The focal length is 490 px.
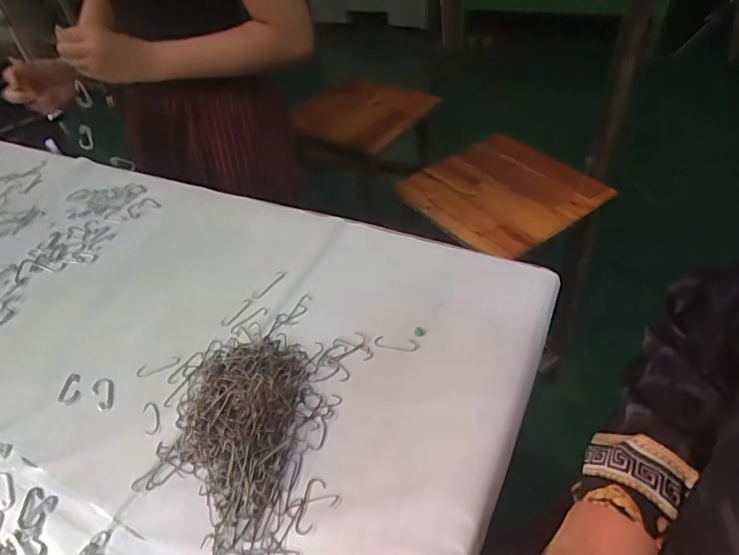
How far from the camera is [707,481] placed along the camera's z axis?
0.712 feet

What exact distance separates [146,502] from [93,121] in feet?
1.87

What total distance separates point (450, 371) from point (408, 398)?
0.05 meters

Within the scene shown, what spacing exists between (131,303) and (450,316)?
0.36 meters

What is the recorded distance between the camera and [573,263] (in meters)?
1.54

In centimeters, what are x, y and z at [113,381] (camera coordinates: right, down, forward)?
(-25.2, 10.3, 47.8)

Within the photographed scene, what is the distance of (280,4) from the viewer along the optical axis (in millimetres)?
635

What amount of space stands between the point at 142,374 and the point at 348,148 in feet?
3.17

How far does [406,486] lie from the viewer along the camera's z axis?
0.39 meters

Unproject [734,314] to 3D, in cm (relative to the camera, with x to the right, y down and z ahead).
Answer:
(19.8, 2.0, 26.4)

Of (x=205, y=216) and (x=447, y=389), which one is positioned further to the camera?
(x=205, y=216)

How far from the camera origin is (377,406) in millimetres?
439

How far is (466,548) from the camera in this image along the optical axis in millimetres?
352

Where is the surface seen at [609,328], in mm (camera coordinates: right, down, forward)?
(814, 174, 1652)

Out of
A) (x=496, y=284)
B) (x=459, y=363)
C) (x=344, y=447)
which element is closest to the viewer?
(x=344, y=447)

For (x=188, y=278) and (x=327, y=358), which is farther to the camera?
(x=188, y=278)

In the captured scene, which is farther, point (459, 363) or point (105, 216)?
point (105, 216)

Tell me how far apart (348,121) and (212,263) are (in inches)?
28.83

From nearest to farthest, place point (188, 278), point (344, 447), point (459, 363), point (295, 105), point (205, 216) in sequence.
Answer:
1. point (344, 447)
2. point (459, 363)
3. point (188, 278)
4. point (205, 216)
5. point (295, 105)

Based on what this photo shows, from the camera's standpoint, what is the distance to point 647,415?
301 mm

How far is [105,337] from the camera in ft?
1.71

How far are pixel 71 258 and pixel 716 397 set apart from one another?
68.2 cm

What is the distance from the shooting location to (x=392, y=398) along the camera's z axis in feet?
1.46
